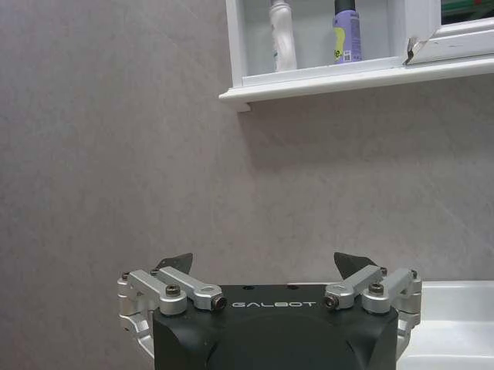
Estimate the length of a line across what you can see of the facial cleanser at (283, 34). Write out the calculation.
Real size ≈ 3.6 cm
Opposite edges: (272, 36), (293, 34)
Apparent size = sqrt((293 - 272)^2 + (36 - 34)^2) = 21 px
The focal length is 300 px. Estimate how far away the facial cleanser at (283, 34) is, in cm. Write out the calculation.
Depth = focal length * real size / apparent size = 300 * 3.6 / 21 = 51.4 cm
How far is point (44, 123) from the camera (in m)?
0.715
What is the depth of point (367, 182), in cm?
59.2
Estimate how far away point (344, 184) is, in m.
0.600
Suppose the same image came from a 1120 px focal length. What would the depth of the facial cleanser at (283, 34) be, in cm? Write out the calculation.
Depth = focal length * real size / apparent size = 1120 * 3.6 / 21 = 192.0 cm
